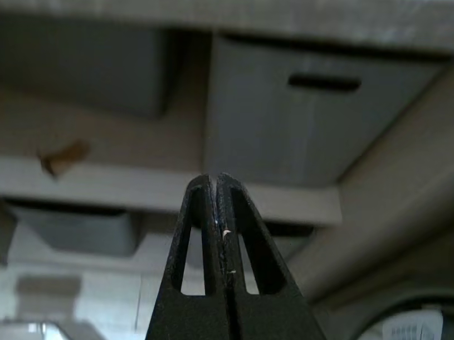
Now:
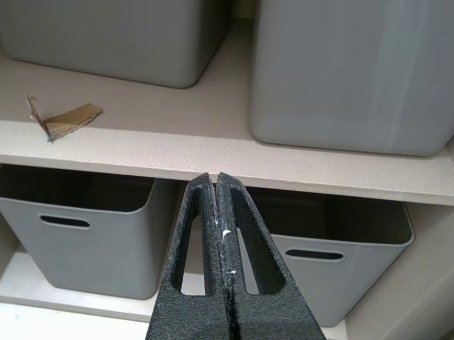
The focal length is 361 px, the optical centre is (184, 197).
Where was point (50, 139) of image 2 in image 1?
[54, 176]
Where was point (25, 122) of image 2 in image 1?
[28, 158]
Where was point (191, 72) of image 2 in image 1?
[158, 108]
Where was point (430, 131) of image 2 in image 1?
[322, 175]
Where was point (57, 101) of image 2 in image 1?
[52, 136]
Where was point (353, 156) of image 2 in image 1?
[273, 185]
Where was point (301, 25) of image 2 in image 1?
[231, 129]
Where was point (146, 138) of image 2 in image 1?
[126, 173]
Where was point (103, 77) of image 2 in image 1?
[86, 107]
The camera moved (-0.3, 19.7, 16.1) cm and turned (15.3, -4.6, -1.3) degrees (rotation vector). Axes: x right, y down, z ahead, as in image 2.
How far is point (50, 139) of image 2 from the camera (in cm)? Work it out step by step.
Match in image 1: (54, 176)
Lens distortion: small
Without the rotation = (54, 176) rotated by (-15.3, 4.6, 1.3) degrees = (83, 270)
Parallax in y = 270 - 139 = 131 px
Pixels from centre = 270 - 197 = 73 px
Depth = (focal length · move down - pixels from centre · move ahead) / parallax = (361 · 19.7 - 73 · 16.1) / 131 = (7111.7 - 1175.3) / 131 = 5936.4 / 131 = 45.3 cm
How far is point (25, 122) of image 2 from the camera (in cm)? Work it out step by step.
Match in image 1: (28, 158)
Lens distortion: small
Without the rotation = (28, 158) rotated by (-15.3, 4.6, 1.3) degrees = (60, 252)
Parallax in y = 252 - 122 = 130 px
Pixels from centre = 252 - 197 = 55 px
Depth = (focal length · move down - pixels from centre · move ahead) / parallax = (361 · 19.7 - 55 · 16.1) / 130 = (7111.7 - 885.5) / 130 = 6226.2 / 130 = 47.9 cm
